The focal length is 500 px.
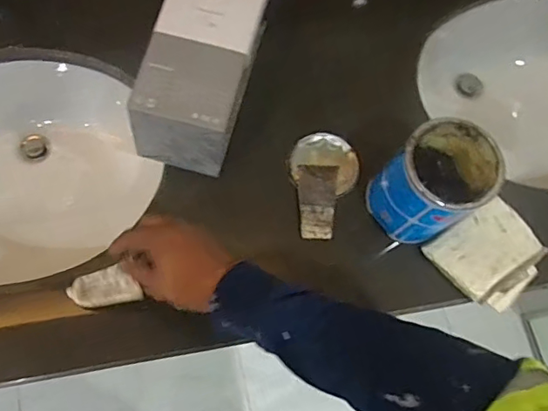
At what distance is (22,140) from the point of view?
2.727 ft

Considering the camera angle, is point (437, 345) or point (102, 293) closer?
point (437, 345)

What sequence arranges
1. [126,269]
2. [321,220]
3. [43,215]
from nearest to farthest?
[126,269] < [321,220] < [43,215]

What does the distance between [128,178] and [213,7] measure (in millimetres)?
341

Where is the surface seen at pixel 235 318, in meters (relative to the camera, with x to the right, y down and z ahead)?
(-0.036, 0.102, 0.443)

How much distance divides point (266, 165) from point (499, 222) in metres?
0.31

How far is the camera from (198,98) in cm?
56.9

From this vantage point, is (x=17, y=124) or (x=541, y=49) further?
(x=541, y=49)

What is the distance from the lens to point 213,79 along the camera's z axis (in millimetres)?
579

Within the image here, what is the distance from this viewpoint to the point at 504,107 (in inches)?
40.70

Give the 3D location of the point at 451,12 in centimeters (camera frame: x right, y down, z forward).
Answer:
(27.7, -30.8, 89.3)

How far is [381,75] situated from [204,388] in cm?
95.4

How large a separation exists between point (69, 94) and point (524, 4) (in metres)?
0.80

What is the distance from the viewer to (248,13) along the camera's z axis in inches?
23.76

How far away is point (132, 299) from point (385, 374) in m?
0.29

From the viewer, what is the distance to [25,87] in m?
0.82

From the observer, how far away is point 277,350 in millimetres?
441

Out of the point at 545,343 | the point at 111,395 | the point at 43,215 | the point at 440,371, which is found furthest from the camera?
the point at 545,343

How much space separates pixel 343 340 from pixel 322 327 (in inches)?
0.76

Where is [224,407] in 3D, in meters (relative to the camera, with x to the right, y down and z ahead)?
(-0.140, 0.556, 1.332)

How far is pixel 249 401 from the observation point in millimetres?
1331

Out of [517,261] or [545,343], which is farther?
[545,343]

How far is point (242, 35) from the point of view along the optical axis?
23.30 inches
